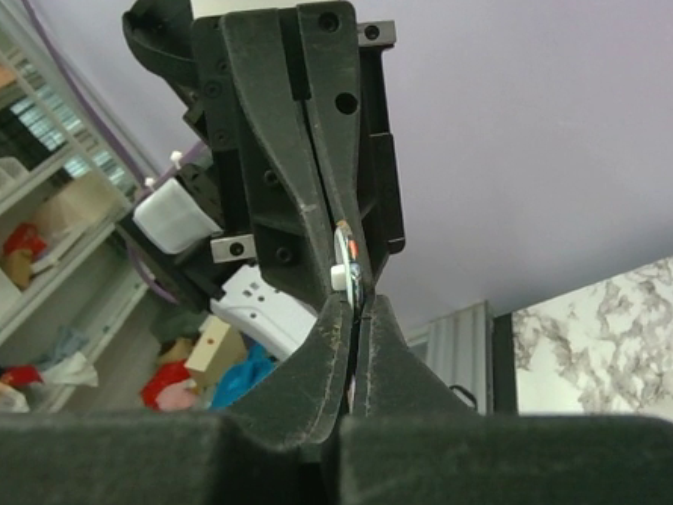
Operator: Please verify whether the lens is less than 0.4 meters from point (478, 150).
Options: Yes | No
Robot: No
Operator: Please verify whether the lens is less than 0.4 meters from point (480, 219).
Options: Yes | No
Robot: No
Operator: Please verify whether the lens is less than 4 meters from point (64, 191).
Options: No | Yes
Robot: Yes
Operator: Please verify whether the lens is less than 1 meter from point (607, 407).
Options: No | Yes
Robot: Yes
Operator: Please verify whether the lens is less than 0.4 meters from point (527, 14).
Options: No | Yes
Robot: No
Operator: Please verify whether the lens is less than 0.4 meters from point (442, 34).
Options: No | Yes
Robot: No
